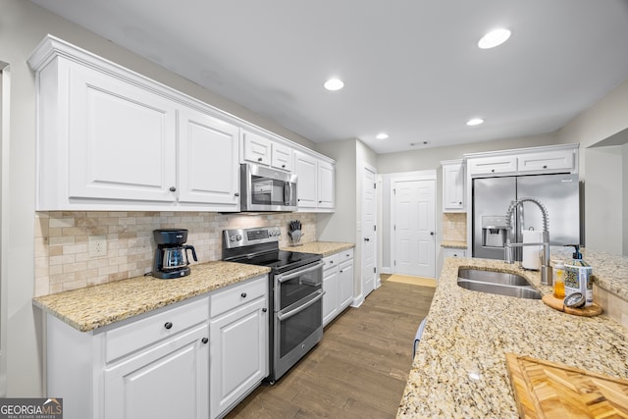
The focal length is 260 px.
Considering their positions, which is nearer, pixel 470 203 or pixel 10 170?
pixel 10 170

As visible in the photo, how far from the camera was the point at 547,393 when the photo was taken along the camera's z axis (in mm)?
590

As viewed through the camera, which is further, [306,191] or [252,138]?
[306,191]

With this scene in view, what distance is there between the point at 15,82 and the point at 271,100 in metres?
1.74

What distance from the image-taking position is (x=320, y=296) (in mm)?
2629

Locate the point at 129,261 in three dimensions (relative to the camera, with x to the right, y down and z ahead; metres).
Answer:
(-1.26, 0.35, 1.74)

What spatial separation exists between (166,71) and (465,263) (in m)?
2.87

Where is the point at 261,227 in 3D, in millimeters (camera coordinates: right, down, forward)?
(-591, 199, 2873)

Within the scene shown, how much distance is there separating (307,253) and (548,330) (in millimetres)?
2033

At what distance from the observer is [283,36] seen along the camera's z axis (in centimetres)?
164

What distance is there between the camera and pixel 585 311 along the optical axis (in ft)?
3.59

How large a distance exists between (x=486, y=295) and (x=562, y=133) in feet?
11.8

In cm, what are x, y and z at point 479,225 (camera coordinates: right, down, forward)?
(227, 22, 350)

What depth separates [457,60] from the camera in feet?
6.21

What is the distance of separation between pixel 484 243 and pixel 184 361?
3.68 metres

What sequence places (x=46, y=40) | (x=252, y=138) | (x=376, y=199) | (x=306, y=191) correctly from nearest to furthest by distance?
(x=46, y=40) → (x=252, y=138) → (x=306, y=191) → (x=376, y=199)

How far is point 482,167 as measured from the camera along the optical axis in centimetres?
360

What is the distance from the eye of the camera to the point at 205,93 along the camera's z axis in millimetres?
2340

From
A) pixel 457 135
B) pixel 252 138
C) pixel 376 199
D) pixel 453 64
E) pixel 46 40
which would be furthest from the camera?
pixel 376 199

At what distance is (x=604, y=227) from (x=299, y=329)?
3458 mm

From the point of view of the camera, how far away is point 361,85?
7.50 ft

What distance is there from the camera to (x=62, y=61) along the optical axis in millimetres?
1236
